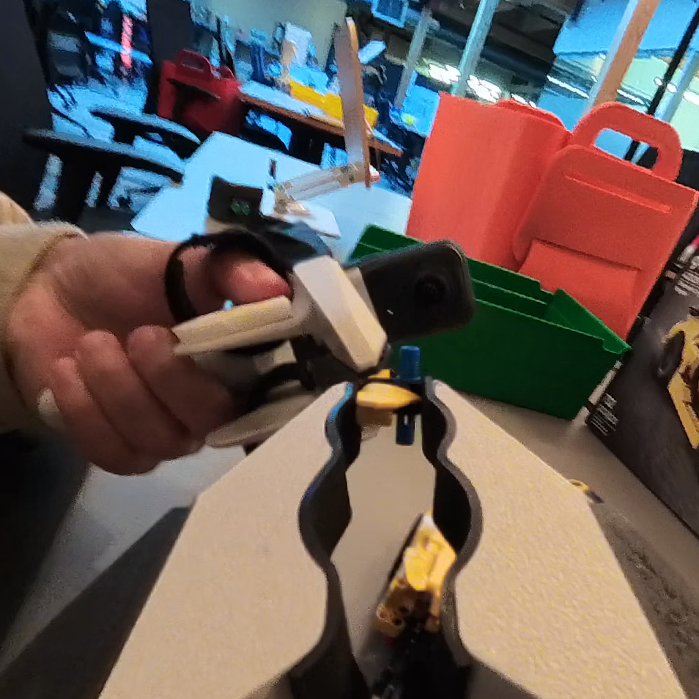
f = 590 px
Q: Between the point at (470, 588) and the point at (459, 297), which is further from where the shot was taken? Reply in plain English.
A: The point at (459, 297) is further away.
Q: please estimate depth for the point at (291, 386)
In centimetres, please. Reply in plain English.
A: Estimated at 23.7 cm.
Q: checking depth order, the point at (487, 692) or the point at (465, 319) nearer the camera? Reply in plain English.
A: The point at (487, 692), I think.
Q: Depth to the point at (461, 480), please. In centimetres, please. Reply in plain English.
A: 9.7 cm.
Q: Distance of the point at (75, 612) relative to the point at (465, 319) in centimetres? Reply in plain English.
A: Roughly 25.0 cm in a straight line.
Q: distance camera the point at (75, 612)
In centimetres, please. Reply in plain English.
A: 7.5 cm.
